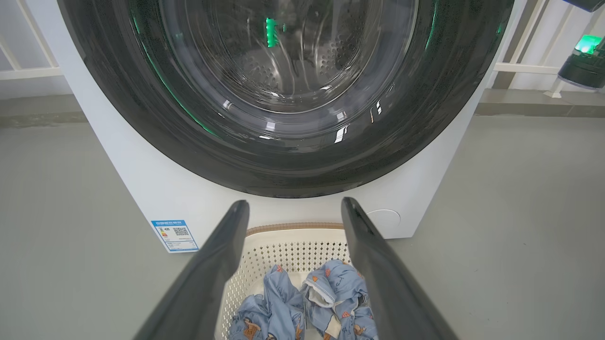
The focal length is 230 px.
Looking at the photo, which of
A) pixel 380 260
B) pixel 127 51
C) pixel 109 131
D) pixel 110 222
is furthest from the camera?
pixel 110 222

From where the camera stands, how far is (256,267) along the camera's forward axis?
0.466 metres

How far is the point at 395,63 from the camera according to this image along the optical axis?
30.4 centimetres

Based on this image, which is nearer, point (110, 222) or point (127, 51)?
point (127, 51)

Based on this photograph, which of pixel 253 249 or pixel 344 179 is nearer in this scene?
pixel 344 179

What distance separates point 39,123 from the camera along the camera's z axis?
1050mm

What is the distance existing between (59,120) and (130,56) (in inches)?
50.62

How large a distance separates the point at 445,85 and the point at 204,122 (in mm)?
318

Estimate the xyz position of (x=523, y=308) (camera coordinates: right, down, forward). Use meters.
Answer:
(0.445, 0.282, 0.438)

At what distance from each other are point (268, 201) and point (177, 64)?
0.266 meters

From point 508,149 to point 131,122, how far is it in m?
1.230

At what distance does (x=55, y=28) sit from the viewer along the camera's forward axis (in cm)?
24.5

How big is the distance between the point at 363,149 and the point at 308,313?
31.0 centimetres

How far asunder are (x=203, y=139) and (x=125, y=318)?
15.43 inches

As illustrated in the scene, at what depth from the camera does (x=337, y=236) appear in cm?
45.7

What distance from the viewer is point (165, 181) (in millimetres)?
392

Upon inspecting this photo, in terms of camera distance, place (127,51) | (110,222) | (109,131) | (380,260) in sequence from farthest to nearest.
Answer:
(110,222) → (109,131) → (127,51) → (380,260)

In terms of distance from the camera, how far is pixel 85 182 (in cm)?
75.2

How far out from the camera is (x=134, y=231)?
1.935 feet

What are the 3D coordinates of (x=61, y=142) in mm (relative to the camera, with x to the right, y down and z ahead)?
(-1027, -103, 962)

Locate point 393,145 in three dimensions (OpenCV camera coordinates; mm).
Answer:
(135, -30, 338)

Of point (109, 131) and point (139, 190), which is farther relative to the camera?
point (139, 190)

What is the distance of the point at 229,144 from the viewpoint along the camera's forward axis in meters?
0.340
